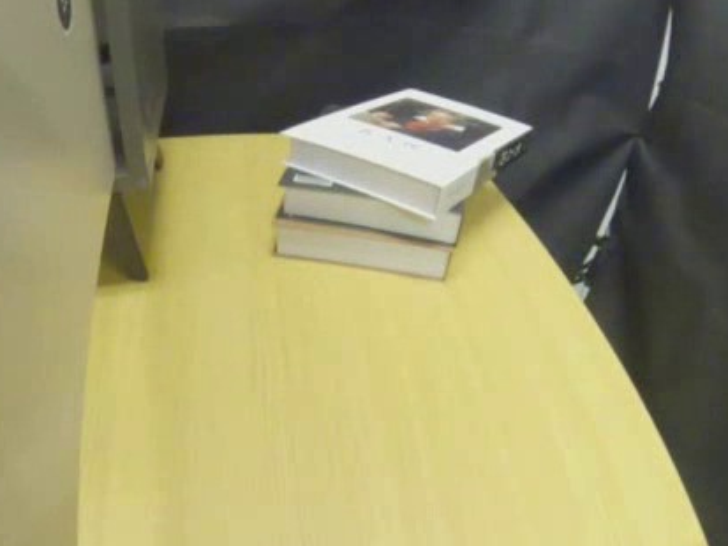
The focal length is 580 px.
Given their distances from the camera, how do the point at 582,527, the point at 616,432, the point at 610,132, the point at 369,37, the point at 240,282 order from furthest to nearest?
the point at 610,132
the point at 369,37
the point at 240,282
the point at 616,432
the point at 582,527

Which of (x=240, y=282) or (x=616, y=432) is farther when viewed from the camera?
(x=240, y=282)

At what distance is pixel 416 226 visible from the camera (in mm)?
442

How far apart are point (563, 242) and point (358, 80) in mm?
435

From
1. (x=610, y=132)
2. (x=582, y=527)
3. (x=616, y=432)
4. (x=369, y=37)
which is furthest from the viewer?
(x=610, y=132)

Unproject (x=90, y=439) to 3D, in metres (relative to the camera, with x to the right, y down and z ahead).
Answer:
(-0.161, 0.106, 0.289)

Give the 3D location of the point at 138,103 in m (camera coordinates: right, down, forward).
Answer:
(-0.132, -0.130, 0.324)

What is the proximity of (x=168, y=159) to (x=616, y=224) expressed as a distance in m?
0.694

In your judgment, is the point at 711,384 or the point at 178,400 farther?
the point at 711,384

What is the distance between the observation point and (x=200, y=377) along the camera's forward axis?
34.0cm

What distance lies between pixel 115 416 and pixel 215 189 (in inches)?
11.68

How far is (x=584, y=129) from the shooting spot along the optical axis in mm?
782

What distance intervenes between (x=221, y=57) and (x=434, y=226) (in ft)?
1.313

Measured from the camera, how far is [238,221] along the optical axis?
1.608 feet

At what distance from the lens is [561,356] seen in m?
0.400

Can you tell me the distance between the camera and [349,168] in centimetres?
42.7

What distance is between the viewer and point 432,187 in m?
0.405

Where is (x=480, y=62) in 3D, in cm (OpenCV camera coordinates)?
(16.6, -33.3, 70.9)

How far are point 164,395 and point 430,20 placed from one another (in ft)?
2.042

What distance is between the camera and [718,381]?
2.364 ft

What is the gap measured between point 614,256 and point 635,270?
5.0 cm

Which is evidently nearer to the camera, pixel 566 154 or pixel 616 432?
pixel 616 432

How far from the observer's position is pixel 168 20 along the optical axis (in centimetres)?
59.5
